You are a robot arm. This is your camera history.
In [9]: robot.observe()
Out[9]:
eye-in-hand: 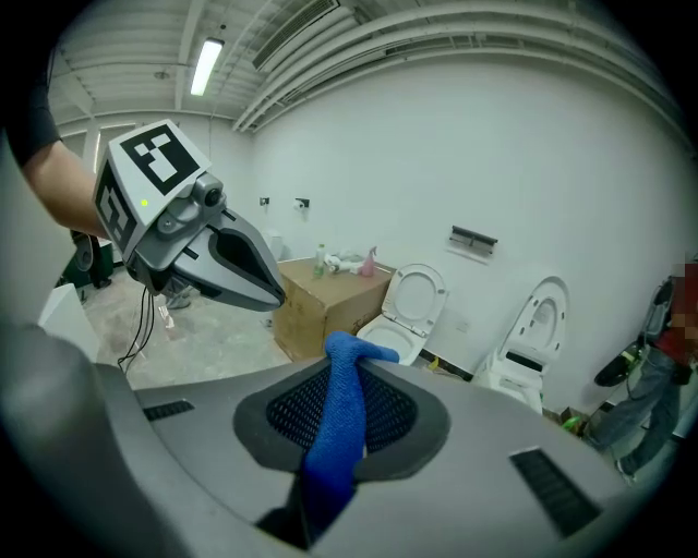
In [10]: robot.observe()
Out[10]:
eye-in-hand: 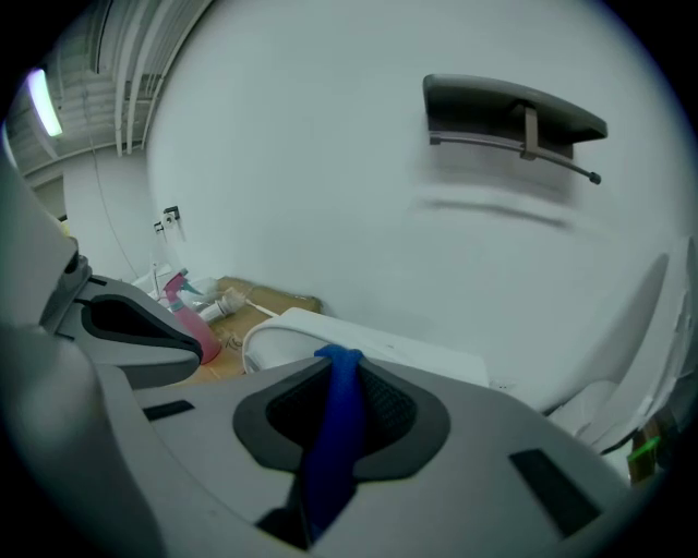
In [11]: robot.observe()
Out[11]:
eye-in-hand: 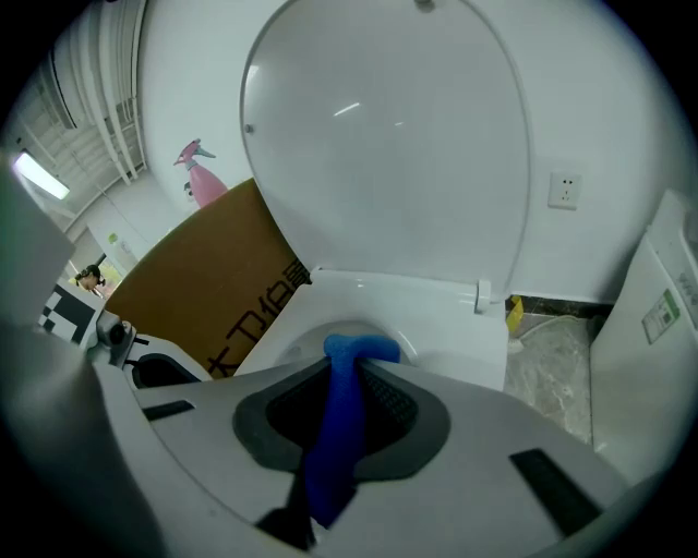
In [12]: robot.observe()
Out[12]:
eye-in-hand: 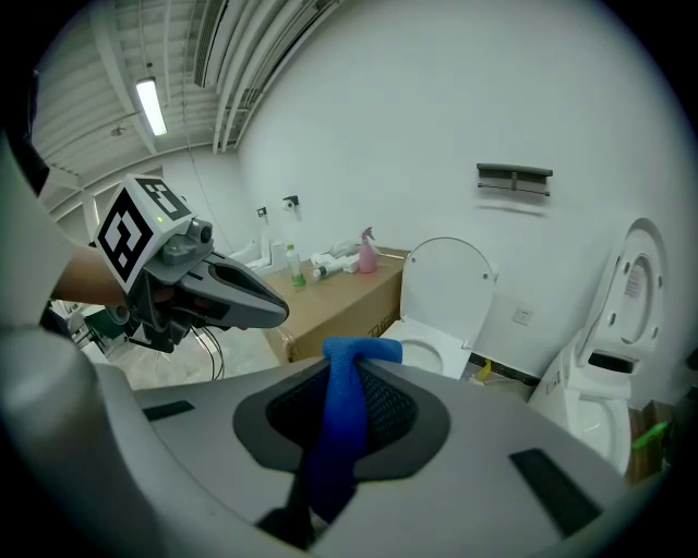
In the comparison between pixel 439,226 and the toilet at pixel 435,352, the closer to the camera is the toilet at pixel 435,352.
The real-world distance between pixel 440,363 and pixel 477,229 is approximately 61.9 cm.
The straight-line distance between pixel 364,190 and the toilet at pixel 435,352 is 98.8 cm.
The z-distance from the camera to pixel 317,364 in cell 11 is 9.3 cm.
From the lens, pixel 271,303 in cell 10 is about 49.0 cm away.
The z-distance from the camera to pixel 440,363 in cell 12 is 60.7 cm.
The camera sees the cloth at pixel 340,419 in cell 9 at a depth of 7.4 cm.
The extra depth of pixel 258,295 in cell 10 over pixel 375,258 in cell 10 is 17.7 cm.
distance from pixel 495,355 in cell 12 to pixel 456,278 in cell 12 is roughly 68.2 cm
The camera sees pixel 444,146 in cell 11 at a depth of 10.6 cm.
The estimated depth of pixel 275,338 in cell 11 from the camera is 28.2 cm.
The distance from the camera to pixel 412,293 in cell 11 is 21.8 cm.
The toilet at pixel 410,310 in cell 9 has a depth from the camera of 103.6 cm.
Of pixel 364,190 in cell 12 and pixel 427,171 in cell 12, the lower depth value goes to pixel 427,171 in cell 12.
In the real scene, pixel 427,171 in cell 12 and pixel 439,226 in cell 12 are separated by 28.1 cm, point to point.
